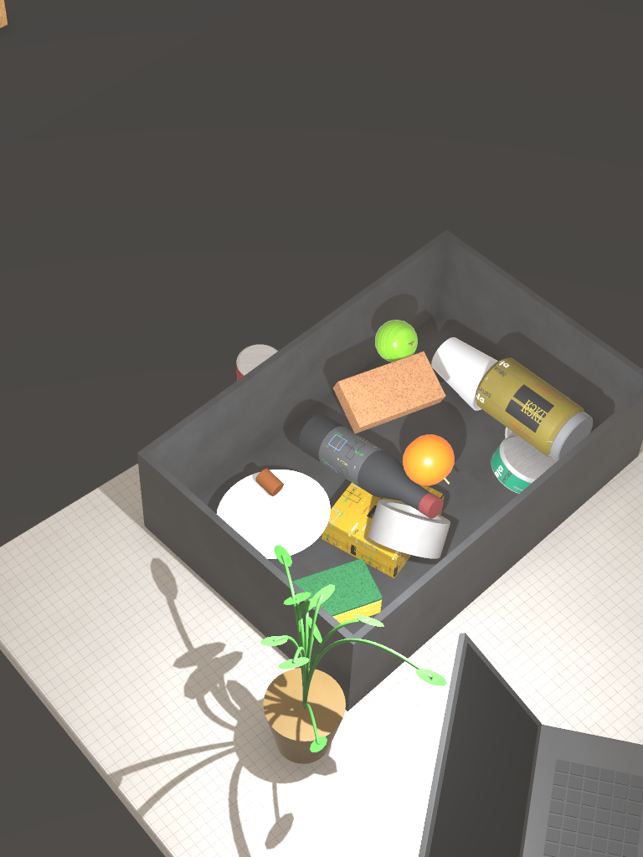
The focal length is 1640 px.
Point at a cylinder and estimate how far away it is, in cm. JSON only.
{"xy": [270, 482], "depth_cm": 227.4}
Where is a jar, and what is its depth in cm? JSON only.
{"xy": [532, 408], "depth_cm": 224.4}
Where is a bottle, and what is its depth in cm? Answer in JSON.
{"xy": [364, 464], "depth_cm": 222.0}
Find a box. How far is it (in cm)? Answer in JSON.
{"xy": [388, 392], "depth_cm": 227.6}
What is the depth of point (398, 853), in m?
2.006
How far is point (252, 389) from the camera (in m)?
2.262
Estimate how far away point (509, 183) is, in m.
3.922
